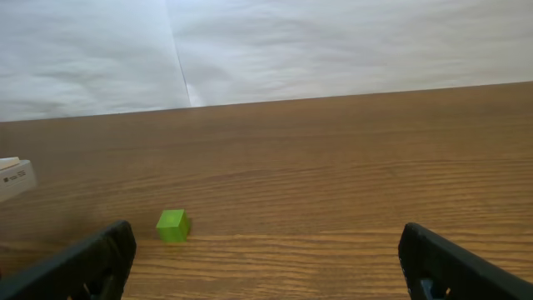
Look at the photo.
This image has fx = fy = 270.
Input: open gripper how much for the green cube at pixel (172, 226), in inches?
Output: about 1.4 inches
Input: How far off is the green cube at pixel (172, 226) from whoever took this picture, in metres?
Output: about 0.303 metres
